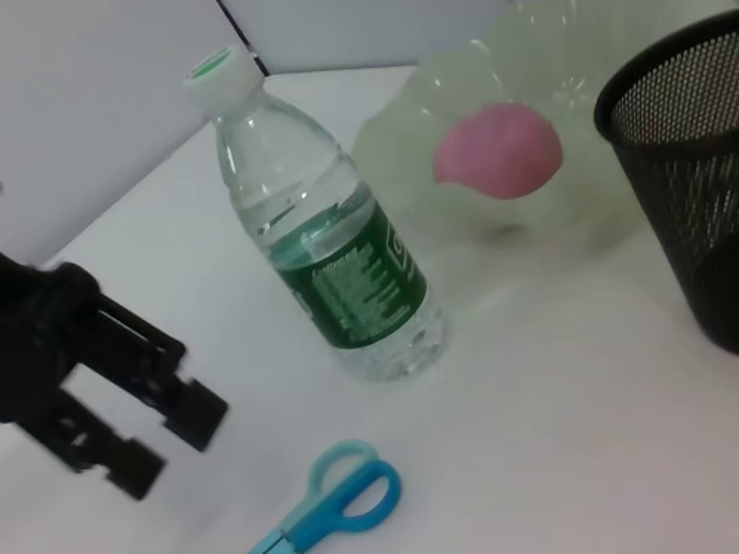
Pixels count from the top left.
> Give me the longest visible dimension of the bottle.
0.181 metres
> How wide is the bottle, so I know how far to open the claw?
0.057 metres
